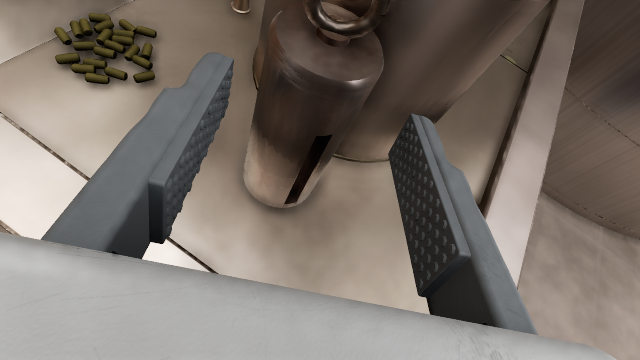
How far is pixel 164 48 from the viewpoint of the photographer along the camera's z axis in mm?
253

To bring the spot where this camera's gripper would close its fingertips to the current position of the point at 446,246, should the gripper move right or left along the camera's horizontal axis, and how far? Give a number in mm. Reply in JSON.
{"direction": "right", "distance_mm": 34}

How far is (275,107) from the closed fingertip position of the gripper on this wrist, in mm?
18

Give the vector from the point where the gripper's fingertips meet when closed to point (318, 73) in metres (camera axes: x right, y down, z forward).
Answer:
(0.000, -0.006, -0.021)

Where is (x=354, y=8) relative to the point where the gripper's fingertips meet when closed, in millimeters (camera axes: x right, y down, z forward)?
(17, -48, 16)

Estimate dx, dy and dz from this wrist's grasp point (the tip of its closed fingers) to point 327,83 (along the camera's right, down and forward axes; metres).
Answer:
(0.003, -0.003, -0.019)

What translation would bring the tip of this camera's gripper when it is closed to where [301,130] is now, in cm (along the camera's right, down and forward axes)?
(-0.7, 1.1, 0.4)

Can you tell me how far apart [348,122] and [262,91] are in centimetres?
4.0

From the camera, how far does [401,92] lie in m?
0.192

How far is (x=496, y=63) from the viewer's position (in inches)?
14.65

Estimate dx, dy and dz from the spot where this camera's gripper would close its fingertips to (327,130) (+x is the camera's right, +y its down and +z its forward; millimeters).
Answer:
(4, 11, 5)

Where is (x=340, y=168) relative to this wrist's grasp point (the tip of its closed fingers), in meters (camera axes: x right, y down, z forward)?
(0.015, 0.024, 0.104)

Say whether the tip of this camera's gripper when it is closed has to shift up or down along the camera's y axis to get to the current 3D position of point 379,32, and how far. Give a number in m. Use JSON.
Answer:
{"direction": "up", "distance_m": 0.038}

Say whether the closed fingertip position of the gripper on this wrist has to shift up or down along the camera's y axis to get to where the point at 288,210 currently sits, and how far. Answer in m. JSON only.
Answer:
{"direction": "down", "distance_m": 0.052}

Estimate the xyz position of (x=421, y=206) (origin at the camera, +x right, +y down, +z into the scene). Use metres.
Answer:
(0.032, 0.008, 0.109)

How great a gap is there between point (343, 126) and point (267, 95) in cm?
3.6

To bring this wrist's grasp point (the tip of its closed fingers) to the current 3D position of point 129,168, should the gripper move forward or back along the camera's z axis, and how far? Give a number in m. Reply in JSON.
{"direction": "back", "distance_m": 0.071}

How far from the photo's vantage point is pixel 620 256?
157.3 centimetres

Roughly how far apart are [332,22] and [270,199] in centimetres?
11.3

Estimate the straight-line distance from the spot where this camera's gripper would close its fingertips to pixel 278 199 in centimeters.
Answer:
8.1
